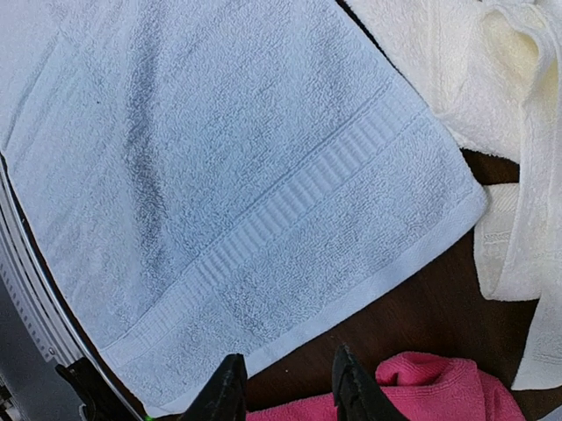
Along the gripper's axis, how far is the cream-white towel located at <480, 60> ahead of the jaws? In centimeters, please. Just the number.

5.2

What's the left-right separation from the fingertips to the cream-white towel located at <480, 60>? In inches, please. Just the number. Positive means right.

+3.2

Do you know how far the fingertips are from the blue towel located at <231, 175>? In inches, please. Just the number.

4.3

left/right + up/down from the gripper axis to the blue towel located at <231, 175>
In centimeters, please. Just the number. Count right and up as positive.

-3.3, +3.7

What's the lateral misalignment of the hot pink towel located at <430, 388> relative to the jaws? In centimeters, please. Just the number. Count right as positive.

+7.6

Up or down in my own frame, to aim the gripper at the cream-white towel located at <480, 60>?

up

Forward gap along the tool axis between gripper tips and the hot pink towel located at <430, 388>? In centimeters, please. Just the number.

1.4

